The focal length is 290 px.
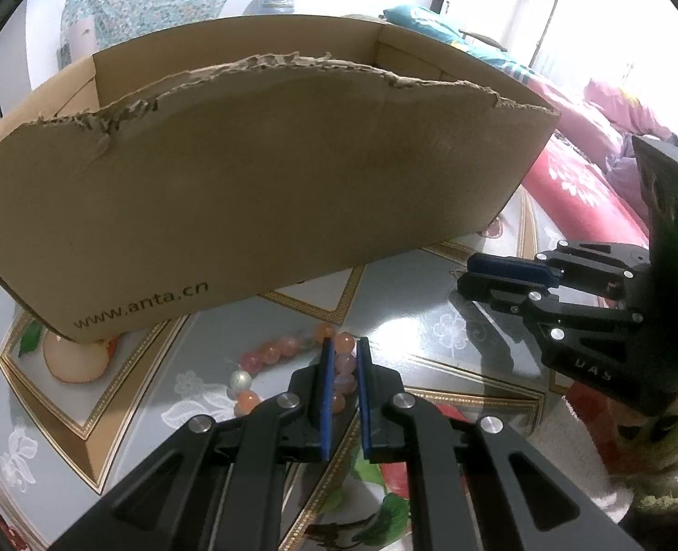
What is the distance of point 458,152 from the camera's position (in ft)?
0.362

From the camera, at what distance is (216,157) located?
7.0cm

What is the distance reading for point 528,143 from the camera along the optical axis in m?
0.124

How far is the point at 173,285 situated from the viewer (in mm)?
106

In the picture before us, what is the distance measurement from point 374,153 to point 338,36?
229 mm

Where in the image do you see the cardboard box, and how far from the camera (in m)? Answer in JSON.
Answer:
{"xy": [261, 200], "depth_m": 0.092}

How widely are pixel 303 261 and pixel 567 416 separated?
0.633 ft

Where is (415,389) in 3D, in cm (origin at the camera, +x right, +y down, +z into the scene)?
(3.6, 5.4, 12.4)

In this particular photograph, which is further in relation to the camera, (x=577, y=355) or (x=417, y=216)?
(x=417, y=216)

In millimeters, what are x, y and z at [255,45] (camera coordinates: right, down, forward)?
(-79, -212, 190)

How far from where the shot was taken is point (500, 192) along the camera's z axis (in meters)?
0.160

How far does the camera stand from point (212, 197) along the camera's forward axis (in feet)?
0.266

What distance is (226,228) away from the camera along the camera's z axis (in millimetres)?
95

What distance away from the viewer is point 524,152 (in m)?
0.130

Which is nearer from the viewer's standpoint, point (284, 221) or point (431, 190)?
point (284, 221)

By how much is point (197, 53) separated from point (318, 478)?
1.034ft

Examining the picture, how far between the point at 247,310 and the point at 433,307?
0.100 meters

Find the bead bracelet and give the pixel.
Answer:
(293, 362)

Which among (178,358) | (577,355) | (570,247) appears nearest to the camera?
(577,355)
